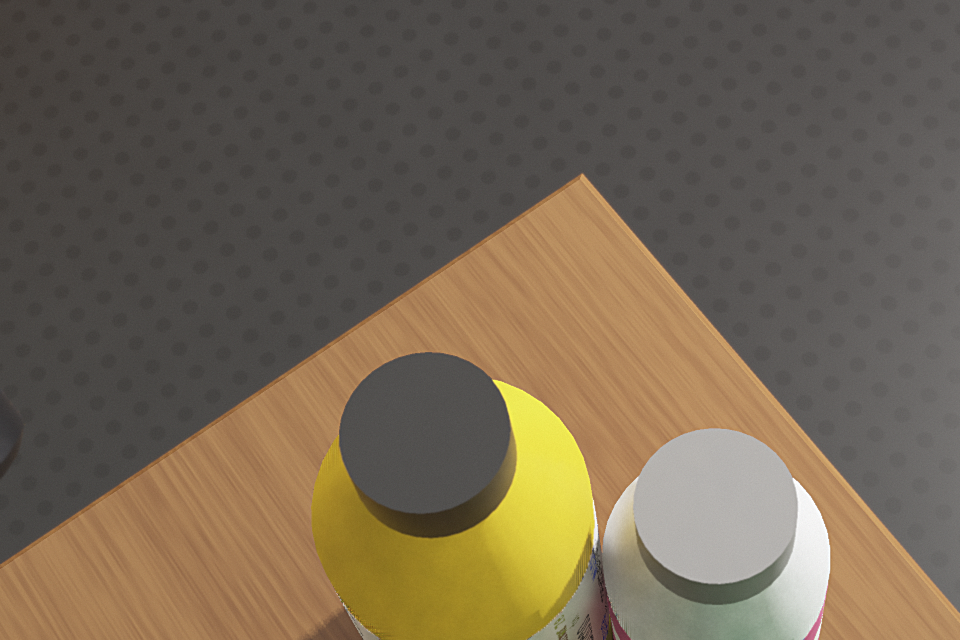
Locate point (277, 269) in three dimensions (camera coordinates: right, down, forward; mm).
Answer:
(-133, -33, 1311)

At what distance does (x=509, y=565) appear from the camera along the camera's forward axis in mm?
360

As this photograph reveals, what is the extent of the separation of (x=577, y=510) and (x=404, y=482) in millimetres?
44

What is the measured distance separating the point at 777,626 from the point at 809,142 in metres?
0.962

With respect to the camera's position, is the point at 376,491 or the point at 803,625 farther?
the point at 803,625

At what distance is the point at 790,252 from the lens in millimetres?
1277

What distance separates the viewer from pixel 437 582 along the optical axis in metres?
0.358

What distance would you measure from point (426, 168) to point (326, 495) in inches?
38.10

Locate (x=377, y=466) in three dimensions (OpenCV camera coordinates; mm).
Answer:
(-18, 25, 343)

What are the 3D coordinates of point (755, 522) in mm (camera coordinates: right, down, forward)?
(50, 37, 362)

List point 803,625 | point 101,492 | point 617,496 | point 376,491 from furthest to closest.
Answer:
point 101,492 → point 617,496 → point 803,625 → point 376,491

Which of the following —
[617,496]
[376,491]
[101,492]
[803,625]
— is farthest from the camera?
[101,492]

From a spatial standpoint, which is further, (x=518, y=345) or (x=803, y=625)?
(x=518, y=345)

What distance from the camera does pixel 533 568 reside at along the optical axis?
0.363 meters

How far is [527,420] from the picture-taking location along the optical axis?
0.370m

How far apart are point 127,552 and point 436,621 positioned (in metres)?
0.132

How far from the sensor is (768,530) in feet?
1.184

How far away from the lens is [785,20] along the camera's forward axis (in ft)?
4.431

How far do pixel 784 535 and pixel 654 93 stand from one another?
998 millimetres

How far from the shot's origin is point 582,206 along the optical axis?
49.8 centimetres

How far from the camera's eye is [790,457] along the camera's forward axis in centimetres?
46.5

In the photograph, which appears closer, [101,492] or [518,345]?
[518,345]

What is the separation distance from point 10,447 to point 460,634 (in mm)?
123
